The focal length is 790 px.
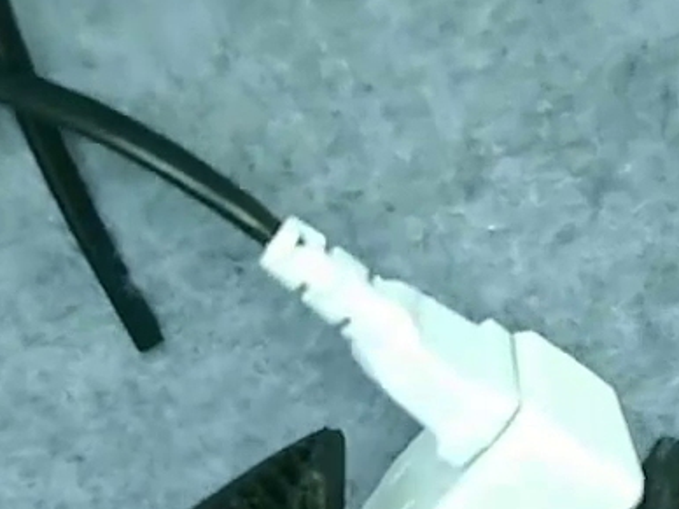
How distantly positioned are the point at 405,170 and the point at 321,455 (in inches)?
1.74

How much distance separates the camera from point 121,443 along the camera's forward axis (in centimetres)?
14.3

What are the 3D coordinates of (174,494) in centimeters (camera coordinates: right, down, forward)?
(-3.0, 4.4, 14.5)

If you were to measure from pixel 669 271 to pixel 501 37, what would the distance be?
44 mm

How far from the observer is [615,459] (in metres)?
0.10

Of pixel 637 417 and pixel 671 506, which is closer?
pixel 671 506

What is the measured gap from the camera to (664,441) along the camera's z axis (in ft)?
0.38

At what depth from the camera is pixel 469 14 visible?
112 millimetres

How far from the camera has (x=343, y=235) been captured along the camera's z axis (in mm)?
125

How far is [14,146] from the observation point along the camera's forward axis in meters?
0.13

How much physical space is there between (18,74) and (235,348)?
0.05 metres

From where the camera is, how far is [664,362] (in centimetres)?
12.5

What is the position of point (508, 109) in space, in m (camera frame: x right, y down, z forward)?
(0.025, -0.021, 0.115)

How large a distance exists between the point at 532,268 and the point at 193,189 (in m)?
0.05

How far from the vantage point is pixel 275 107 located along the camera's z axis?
0.12 metres

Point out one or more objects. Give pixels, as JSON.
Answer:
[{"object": "white block", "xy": [494, 506]}]

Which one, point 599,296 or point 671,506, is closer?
point 671,506
